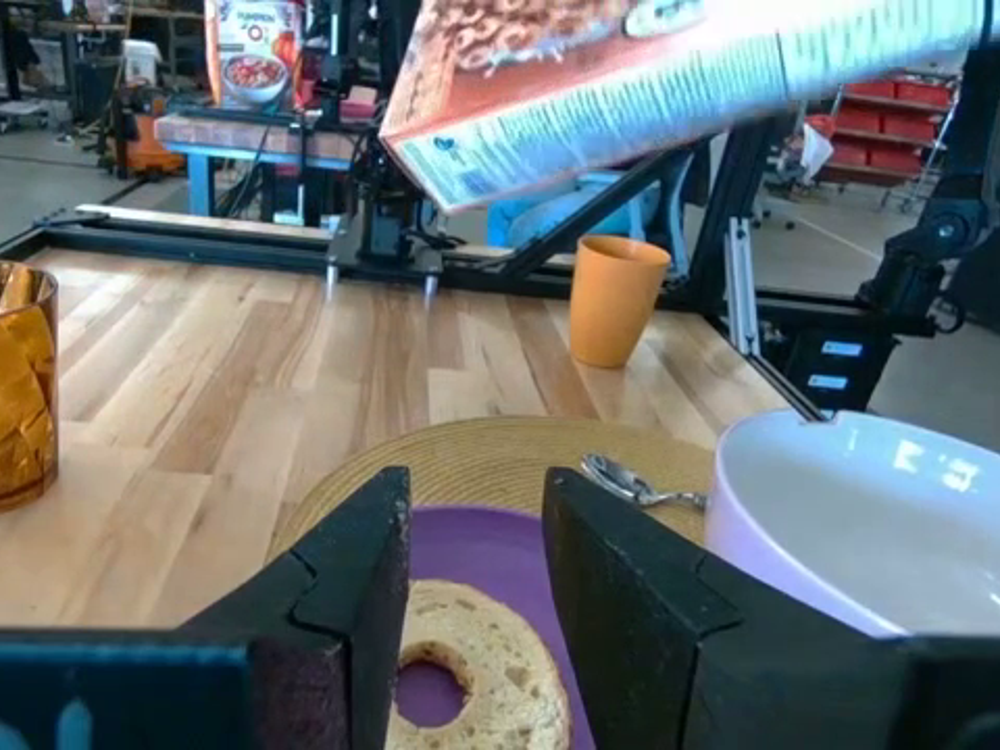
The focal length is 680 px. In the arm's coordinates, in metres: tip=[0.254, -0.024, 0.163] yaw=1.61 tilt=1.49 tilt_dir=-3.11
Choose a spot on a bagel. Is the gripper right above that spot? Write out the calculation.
Bagel: at (465, 634)
Where the gripper would land: below the picture
Error right in the picture ≈ 0.021 m
Error up in the picture ≈ 0.117 m
Picture right, in the arm's axes = (cos(yaw), sin(yaw)) = (cos(1.61), sin(1.61)) = (-0.039, 0.999)
Picture up, in the arm's axes = (-sin(yaw), cos(yaw)) = (-0.999, -0.039)
Move = error right × picture right + error up × picture up = 0.021 × (-0.039, 0.999) + 0.117 × (-0.999, -0.039) = (-0.118, 0.016) m
New position = tip + move = (0.254, -0.024) + (-0.118, 0.016) = (0.136, -0.008) m
Length of the move = √((-0.118)² + 0.016²) = 0.119 m
Lined up (within 0.02 m)? 0.119 ≥ 0.02, so no
